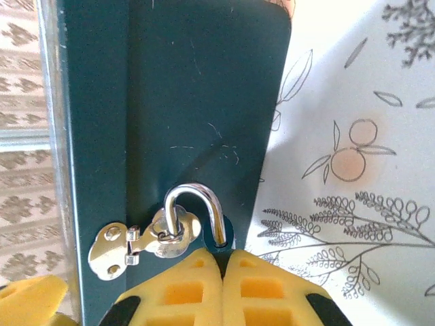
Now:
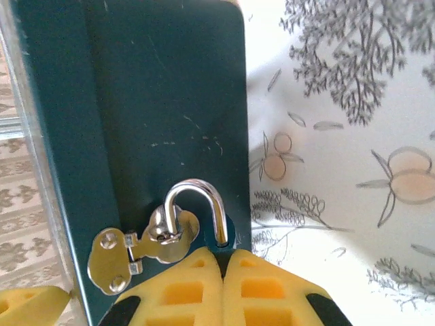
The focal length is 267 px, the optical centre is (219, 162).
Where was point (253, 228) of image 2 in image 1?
[308, 245]
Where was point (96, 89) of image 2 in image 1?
moved
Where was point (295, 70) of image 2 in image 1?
[390, 34]
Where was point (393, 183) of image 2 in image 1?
out of view
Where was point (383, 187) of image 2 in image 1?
out of view
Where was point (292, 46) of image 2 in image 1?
[388, 5]
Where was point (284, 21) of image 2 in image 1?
out of view
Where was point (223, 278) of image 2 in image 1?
on the gripper
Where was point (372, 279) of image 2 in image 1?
out of view
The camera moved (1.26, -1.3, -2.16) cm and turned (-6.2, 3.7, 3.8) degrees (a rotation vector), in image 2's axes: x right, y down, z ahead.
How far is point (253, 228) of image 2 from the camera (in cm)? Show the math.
In image 1: (308, 245)
Lens distortion: small
Corrected for the turn = (308, 245) rotated by (6.2, -3.7, -3.8) degrees = (291, 208)
Parallax in x = 291 - 253 = 38 px
Pixels from centre = 291 - 219 = 72 px
Depth = (focal length × move right - pixels from centre × move ahead) / parallax = (267 × 1.26 - 72 × (-2.16)) / 38 = (336.42 - (-155.52)) / 38 = 491.94 / 38 = 12.9 cm
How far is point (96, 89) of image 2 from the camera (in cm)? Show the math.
In image 1: it moved, so can't triangulate
Depth ≈ 7.4 cm
